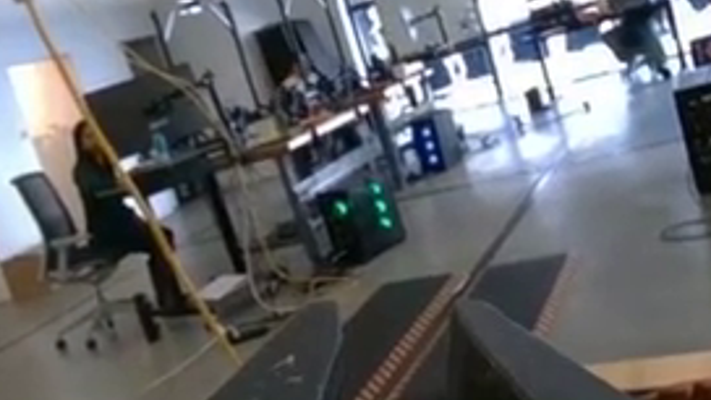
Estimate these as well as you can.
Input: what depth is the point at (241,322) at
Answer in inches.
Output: 166
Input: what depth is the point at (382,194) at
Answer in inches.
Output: 188
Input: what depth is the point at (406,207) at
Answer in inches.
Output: 215
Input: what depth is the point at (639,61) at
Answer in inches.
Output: 212
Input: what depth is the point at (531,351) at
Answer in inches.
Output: 3
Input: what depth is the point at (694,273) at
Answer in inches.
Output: 127
